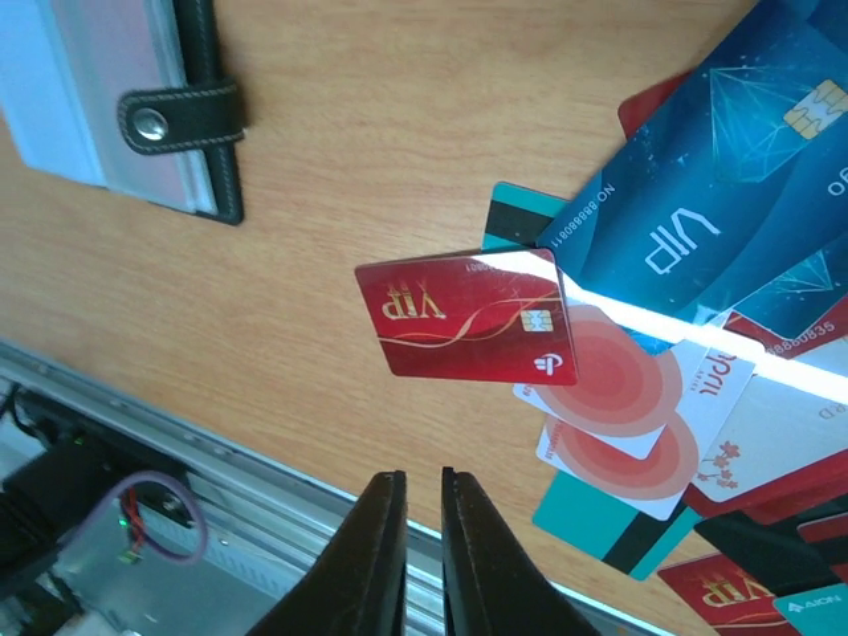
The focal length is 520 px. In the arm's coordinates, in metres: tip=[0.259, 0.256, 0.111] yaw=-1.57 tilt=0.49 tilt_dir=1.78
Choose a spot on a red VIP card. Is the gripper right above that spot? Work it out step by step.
Red VIP card: pixel (481, 317)
Where the gripper would land: (564, 276)
Gap right in the picture ~ -0.028 m
Gap up in the picture ~ -0.024 m
Picture right, in the arm's axes = (cos(yaw), sin(yaw)) = (cos(-1.57), sin(-1.57)) = (0.001, -1.000)
Picture up, in the arm's axes = (-sin(yaw), cos(yaw)) = (1.000, 0.001)
Move = gap right * picture right + gap up * picture up = -0.028 * (0.001, -1.000) + (-0.024) * (1.000, 0.001) = (-0.024, 0.028) m
New position = tip + move = (0.259, 0.256) + (-0.024, 0.028) = (0.235, 0.284) m
Length of the move = sqrt((-0.024)**2 + 0.028**2) = 0.037 m
Lined up (within 0.02 m)? 0.037 >= 0.02, so no
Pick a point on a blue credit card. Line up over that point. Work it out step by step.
Blue credit card: pixel (725, 188)
Where the gripper would land: (564, 276)
Gap right in the picture ~ 0.038 m
Gap up in the picture ~ 0.037 m
Picture right, in the arm's axes = (cos(yaw), sin(yaw)) = (cos(-1.57), sin(-1.57)) = (0.001, -1.000)
Picture up, in the arm's axes = (-sin(yaw), cos(yaw)) = (1.000, 0.001)
Move = gap right * picture right + gap up * picture up = 0.038 * (0.001, -1.000) + 0.037 * (1.000, 0.001) = (0.037, -0.038) m
New position = tip + move = (0.259, 0.256) + (0.037, -0.038) = (0.296, 0.218) m
Length of the move = sqrt(0.037**2 + (-0.038)**2) = 0.053 m
Lined up before the move (within 0.02 m)? 0.053 >= 0.02, so no
